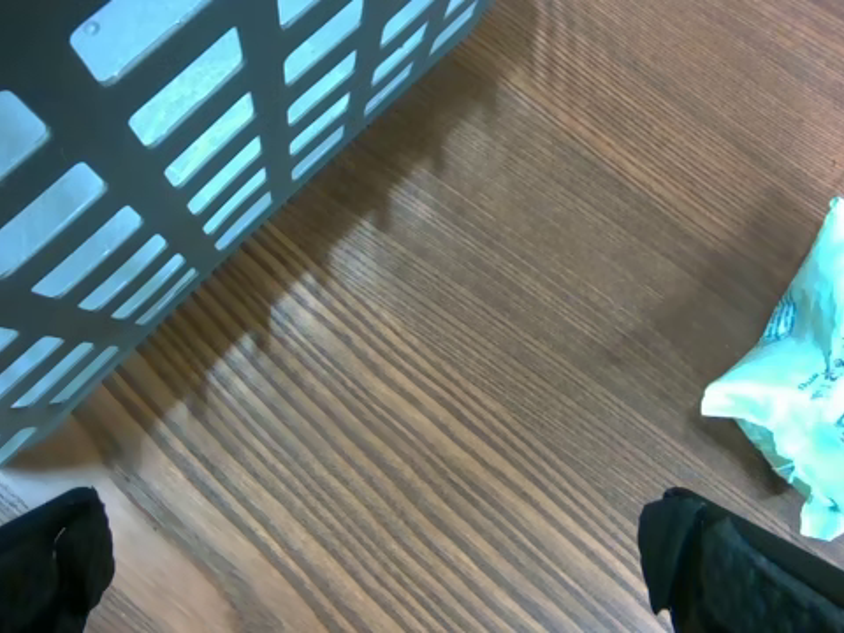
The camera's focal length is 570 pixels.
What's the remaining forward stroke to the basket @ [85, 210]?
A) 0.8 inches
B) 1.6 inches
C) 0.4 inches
B
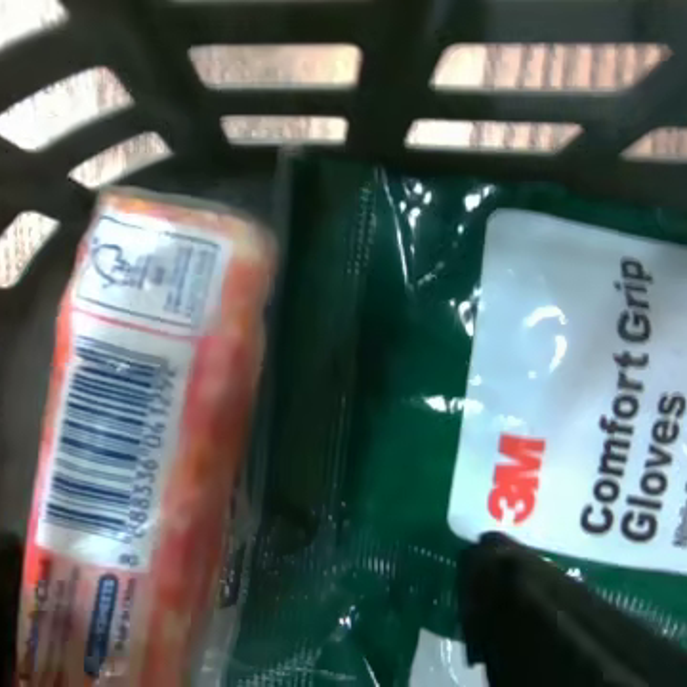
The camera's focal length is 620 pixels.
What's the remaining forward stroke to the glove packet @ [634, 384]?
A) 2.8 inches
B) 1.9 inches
B
